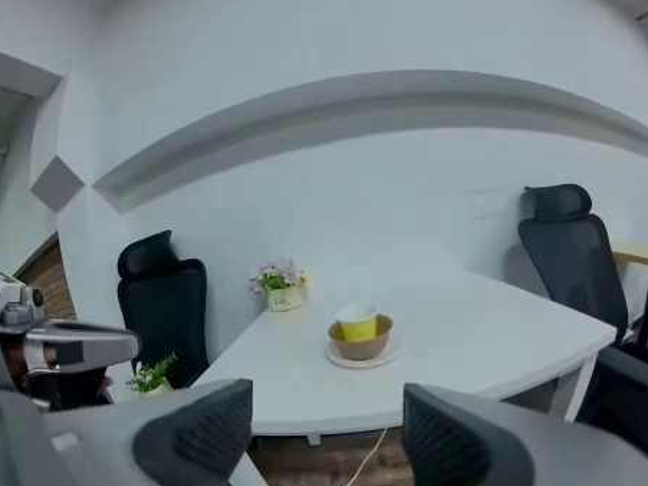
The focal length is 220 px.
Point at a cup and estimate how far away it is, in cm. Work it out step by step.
Location: (358, 319)
Edges: (339, 323), (375, 323)
Size in pixels = 375 - 339 = 36 px
Physical size ≈ 6.0 cm
Distance = focal length · physical size / size in pixels = 220 · 6.0 / 36 = 36.7 cm
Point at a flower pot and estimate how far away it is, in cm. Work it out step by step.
Location: (285, 299)
Edges: (268, 301), (303, 296)
Size in pixels = √((303 - 268)² + (301 - 296)²) = 35 px
Physical size ≈ 12.5 cm
Distance = focal length · physical size / size in pixels = 220 · 12.5 / 35 = 78.6 cm
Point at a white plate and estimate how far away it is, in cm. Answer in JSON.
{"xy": [397, 342], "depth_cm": 38.8}
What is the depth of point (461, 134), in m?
0.678
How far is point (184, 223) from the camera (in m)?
0.828
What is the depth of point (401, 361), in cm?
33.6
